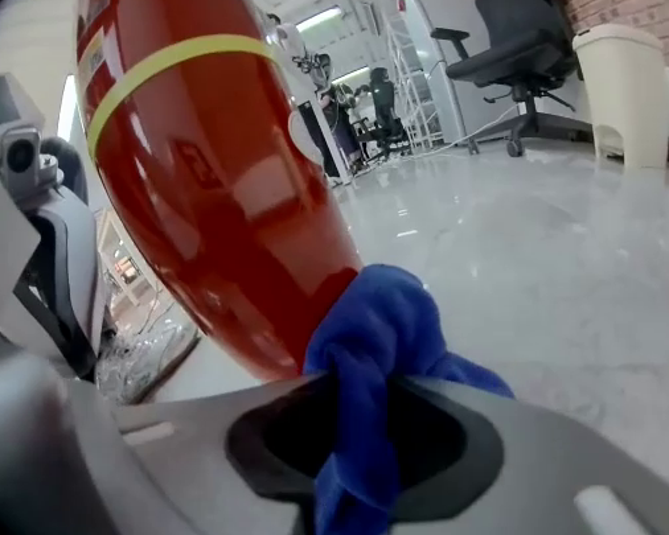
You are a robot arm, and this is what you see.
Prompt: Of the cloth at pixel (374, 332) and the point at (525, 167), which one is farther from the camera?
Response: point at (525, 167)

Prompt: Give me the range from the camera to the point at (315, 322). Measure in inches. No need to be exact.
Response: 4

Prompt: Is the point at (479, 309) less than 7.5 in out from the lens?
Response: yes

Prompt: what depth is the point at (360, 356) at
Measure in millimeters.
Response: 95

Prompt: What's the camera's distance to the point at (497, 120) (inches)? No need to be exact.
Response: 37

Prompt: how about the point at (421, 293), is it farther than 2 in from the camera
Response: yes

